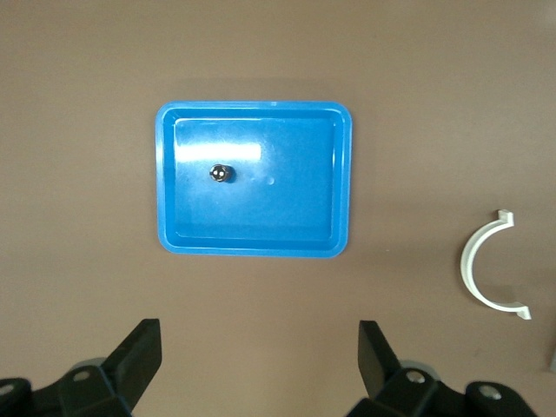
Is the blue tray at pixel (282, 152) more than 5 in in width? yes
How far is the blue tray at pixel (282, 152) from where the picture was taken? A rough figure will do. 23 in
